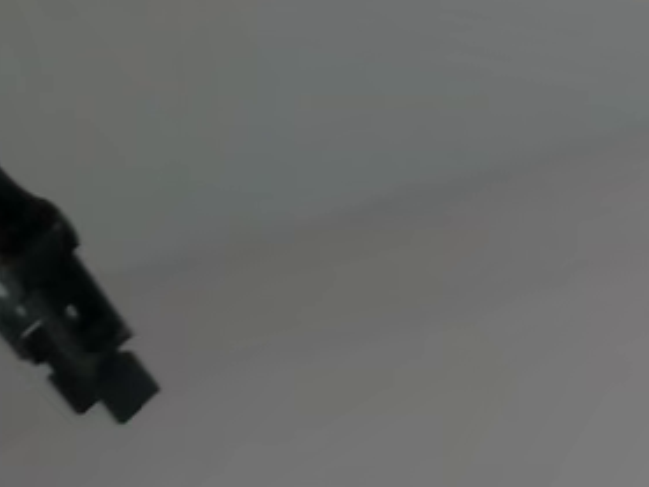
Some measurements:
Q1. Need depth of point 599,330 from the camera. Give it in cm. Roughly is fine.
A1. The camera is 108 cm from point 599,330.

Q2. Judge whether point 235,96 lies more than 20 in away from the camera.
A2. Yes

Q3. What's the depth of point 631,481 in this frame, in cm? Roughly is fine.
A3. Maybe 87 cm.

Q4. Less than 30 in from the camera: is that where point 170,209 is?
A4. No

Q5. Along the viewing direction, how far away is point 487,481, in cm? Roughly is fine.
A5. 89 cm.

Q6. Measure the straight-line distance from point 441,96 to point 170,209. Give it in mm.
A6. Straight line: 302 mm.

